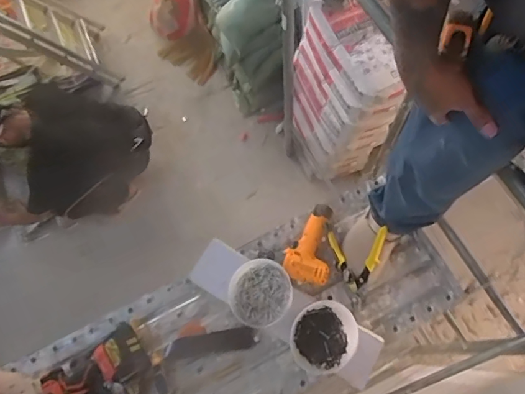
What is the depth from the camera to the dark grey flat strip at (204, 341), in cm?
109.5
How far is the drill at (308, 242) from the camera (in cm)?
117.4
